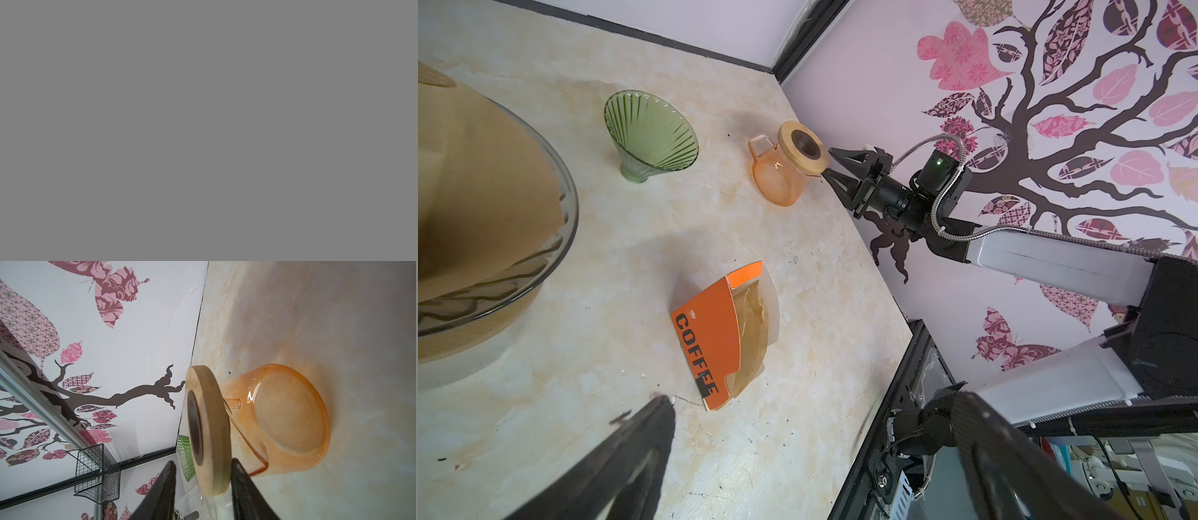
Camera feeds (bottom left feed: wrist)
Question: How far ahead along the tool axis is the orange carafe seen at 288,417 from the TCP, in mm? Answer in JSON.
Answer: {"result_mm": 63}

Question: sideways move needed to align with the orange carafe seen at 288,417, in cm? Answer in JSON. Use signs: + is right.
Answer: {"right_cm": 9.6}

